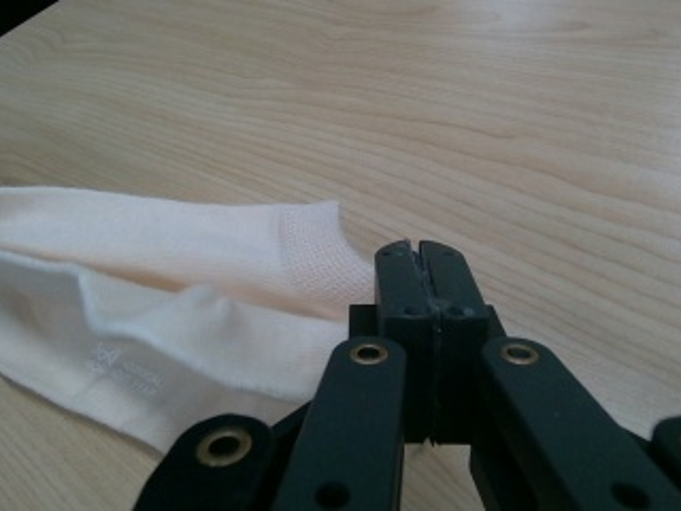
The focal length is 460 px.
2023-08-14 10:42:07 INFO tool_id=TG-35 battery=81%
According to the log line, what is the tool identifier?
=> The tool identifier is TG-35.
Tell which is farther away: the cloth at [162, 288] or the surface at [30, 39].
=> the surface at [30, 39]
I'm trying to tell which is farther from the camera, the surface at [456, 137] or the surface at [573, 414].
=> the surface at [456, 137]
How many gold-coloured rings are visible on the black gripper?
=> Three gold-coloured rings are visible on the gripper.
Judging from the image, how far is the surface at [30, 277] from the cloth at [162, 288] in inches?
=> 1.8 inches
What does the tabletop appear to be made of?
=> The tabletop appears to be made of wood or a wood-effect laminate.
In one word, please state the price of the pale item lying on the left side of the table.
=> Indeterminable
